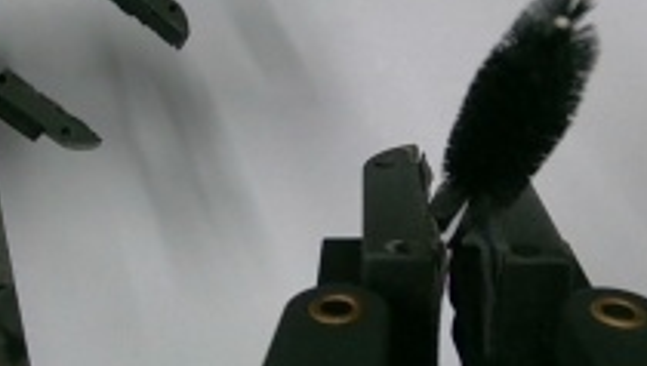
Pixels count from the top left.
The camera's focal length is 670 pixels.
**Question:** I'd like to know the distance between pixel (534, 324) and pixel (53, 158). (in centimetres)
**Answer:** approx 31.7 cm

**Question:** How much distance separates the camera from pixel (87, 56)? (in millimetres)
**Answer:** Around 375 mm.

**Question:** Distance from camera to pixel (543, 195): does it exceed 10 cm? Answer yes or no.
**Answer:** yes

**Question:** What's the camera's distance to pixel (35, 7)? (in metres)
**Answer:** I'd say 0.408 m.

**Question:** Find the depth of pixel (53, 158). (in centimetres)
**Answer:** 34.8 cm, roughly.

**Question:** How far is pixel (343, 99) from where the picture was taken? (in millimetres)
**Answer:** 311 mm or so.

